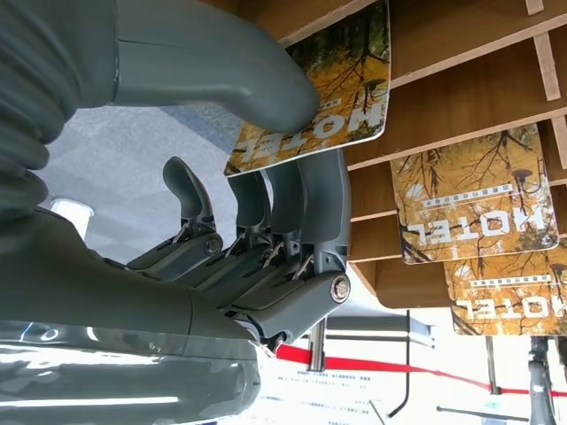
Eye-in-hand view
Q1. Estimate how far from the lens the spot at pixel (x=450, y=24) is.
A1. 4.0in

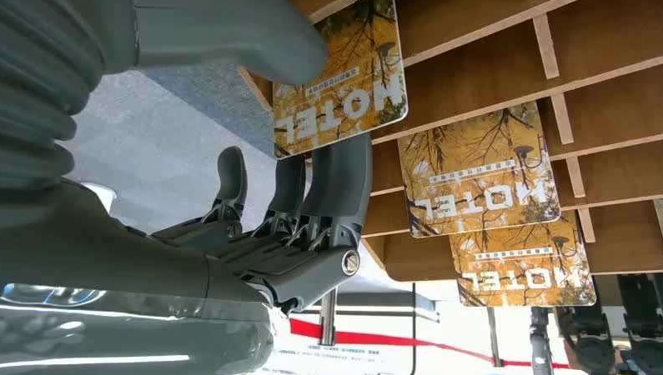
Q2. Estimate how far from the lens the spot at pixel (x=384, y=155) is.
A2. 6.1in

